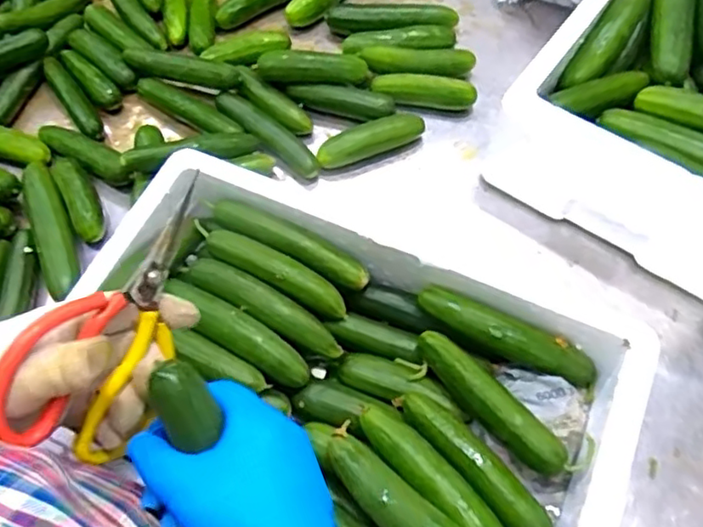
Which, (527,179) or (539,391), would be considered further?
(527,179)

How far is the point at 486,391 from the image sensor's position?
1.526 ft

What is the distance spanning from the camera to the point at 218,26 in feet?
2.56

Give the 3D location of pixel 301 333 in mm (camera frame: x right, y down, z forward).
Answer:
(-40, 56, 496)

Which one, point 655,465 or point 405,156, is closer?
point 655,465

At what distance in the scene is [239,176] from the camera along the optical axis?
57.6 cm

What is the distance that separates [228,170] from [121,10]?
1.153 feet

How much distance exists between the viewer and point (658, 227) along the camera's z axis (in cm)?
57.3

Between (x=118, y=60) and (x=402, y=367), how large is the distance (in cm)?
49.9

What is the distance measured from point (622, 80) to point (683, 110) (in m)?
0.06

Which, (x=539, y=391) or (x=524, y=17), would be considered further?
(x=524, y=17)

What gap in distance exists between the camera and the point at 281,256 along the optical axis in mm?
514

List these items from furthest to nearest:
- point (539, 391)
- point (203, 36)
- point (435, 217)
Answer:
point (203, 36)
point (435, 217)
point (539, 391)

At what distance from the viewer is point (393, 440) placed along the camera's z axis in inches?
17.68

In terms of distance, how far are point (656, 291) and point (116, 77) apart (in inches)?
24.95

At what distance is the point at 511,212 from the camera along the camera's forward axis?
66.7 centimetres

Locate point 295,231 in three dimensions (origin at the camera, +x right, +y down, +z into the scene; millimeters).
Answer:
(-48, -27, 524)

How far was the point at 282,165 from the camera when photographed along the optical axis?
0.68 m

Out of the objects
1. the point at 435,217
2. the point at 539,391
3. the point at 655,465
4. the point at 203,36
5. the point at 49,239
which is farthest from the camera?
the point at 203,36

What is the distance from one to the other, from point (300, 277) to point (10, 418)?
240mm

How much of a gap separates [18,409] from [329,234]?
274 mm

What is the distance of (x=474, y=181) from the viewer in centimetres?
67.9

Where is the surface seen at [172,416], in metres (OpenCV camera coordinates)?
(-0.096, 0.082, 0.327)
